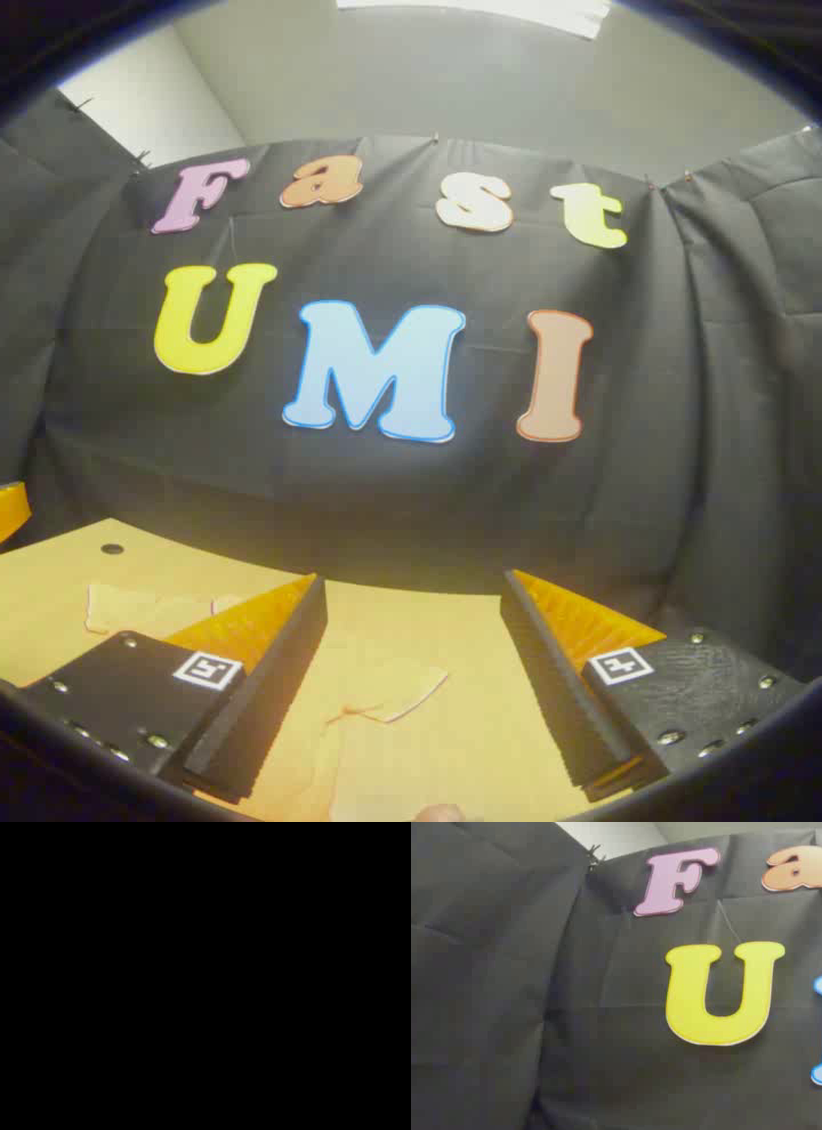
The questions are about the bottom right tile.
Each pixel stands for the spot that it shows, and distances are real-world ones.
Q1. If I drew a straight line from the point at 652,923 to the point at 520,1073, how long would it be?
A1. 76.8 centimetres

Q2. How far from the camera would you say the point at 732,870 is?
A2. 109.4 centimetres

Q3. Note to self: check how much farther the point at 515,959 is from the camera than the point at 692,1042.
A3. 39.0 centimetres

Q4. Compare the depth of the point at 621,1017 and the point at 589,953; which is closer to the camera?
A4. the point at 621,1017

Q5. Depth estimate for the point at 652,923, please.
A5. 115.1 centimetres

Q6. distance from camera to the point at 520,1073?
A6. 109.7 centimetres

